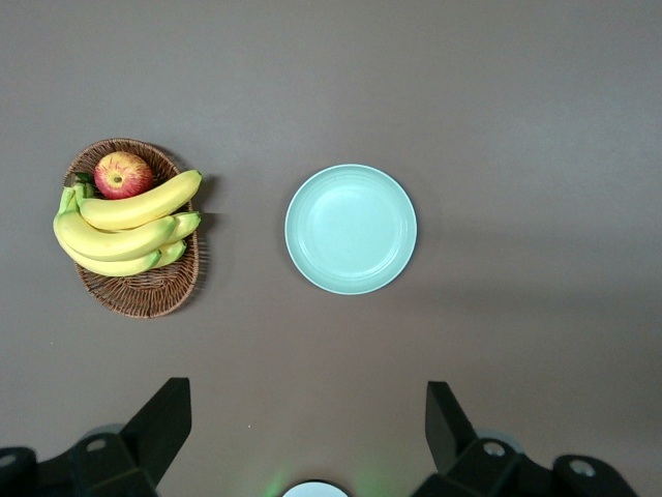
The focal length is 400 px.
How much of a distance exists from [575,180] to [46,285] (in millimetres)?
872

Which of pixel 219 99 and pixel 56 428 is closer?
pixel 219 99

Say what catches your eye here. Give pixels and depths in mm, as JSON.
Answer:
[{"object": "red-yellow apple", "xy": [122, 174], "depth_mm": 560}]

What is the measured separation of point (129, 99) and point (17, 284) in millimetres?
373

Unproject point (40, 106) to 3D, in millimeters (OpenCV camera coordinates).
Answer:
(-455, -228, 617)

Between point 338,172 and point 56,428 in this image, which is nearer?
point 338,172

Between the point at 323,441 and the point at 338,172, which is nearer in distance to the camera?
the point at 338,172

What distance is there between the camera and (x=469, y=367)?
26.19 inches

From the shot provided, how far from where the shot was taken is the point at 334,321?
661mm

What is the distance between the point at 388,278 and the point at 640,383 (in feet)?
1.506

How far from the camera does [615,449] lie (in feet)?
2.232

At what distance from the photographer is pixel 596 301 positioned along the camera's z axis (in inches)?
24.95

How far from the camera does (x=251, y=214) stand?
24.98 inches

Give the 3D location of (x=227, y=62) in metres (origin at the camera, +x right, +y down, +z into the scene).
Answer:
(-0.159, -0.282, 0.591)

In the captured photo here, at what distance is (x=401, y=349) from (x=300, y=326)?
17.2 cm

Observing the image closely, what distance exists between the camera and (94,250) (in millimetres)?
545

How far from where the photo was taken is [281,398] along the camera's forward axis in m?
0.693

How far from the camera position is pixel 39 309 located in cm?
68.4
